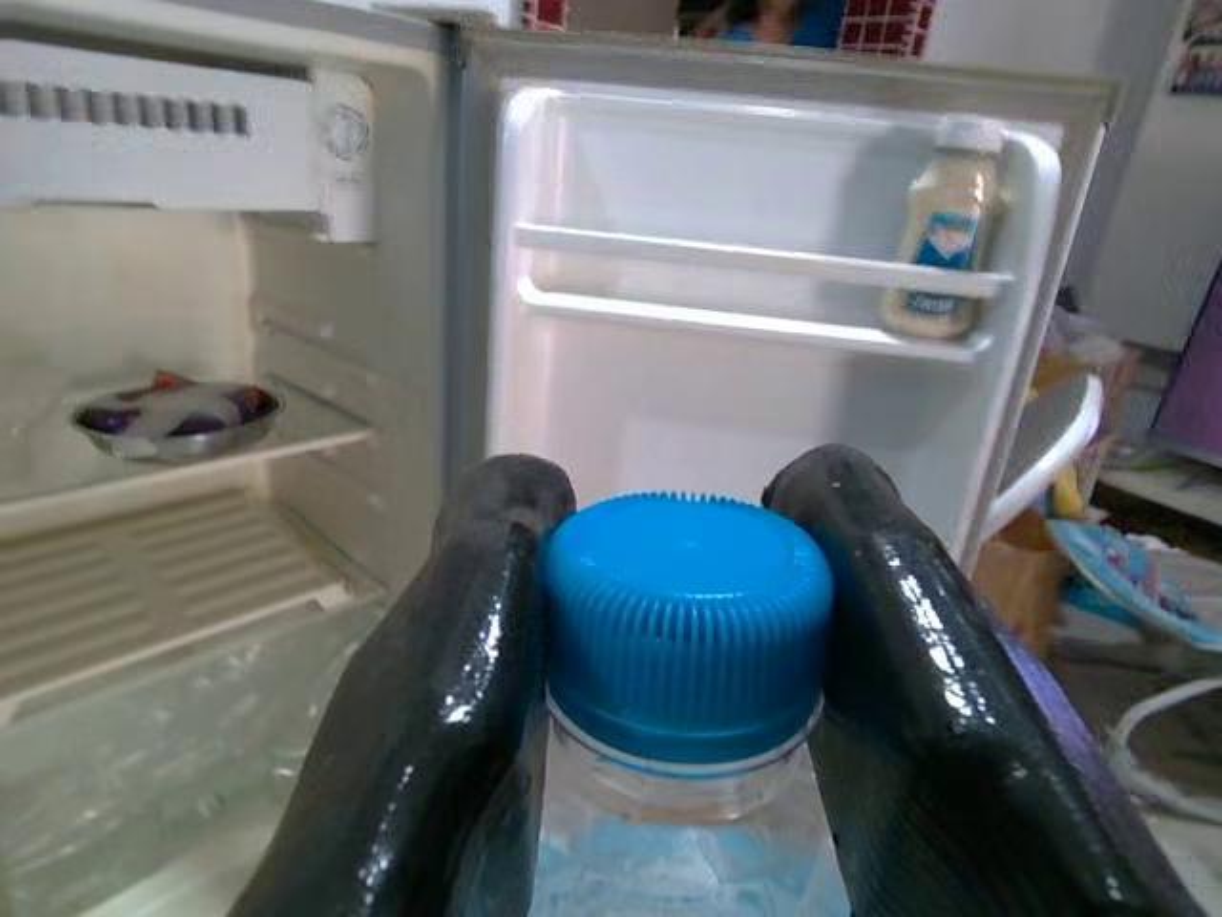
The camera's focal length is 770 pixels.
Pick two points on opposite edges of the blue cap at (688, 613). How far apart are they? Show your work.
Real size ~ 2.6 cm
Edges: (688, 497), (688, 763)
Size in the image = 763 - 497 = 266 px
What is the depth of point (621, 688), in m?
0.070
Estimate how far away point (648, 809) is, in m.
0.075
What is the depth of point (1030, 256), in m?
0.483
